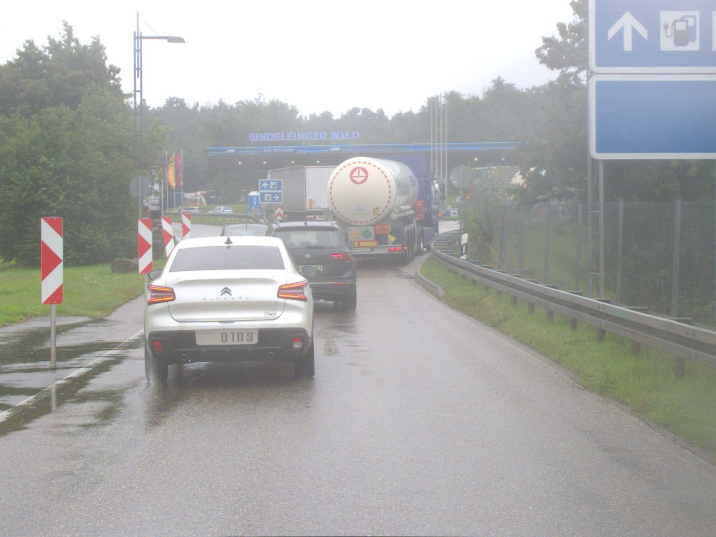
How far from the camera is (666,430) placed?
1217 cm

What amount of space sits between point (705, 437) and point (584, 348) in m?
7.13

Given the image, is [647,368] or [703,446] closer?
[703,446]

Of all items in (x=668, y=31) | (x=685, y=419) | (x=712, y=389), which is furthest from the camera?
(x=668, y=31)

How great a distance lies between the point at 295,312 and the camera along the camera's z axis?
49.4 ft

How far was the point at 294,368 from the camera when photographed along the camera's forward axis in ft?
49.3

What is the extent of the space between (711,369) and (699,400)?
5.81 ft

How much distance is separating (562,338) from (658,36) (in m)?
5.65

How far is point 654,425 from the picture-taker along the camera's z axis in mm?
12403

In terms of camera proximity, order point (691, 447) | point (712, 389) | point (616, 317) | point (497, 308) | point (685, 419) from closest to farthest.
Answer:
point (691, 447) < point (685, 419) < point (712, 389) < point (616, 317) < point (497, 308)

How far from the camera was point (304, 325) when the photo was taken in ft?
49.3

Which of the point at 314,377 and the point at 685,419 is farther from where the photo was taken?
the point at 314,377

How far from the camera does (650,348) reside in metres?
17.2

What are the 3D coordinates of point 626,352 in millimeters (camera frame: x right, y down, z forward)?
(3088, 961, 17693)

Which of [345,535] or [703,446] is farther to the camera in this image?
[703,446]

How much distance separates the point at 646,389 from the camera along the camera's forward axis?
1460cm

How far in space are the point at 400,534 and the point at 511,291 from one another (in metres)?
21.6

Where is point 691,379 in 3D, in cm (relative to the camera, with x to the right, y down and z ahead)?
(324, 107, 1496)

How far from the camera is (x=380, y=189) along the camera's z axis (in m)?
45.2

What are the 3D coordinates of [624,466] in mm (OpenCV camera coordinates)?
(1749, 1290, 10107)

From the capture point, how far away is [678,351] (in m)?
14.3

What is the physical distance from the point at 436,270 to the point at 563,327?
17.6m

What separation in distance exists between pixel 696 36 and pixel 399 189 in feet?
66.3
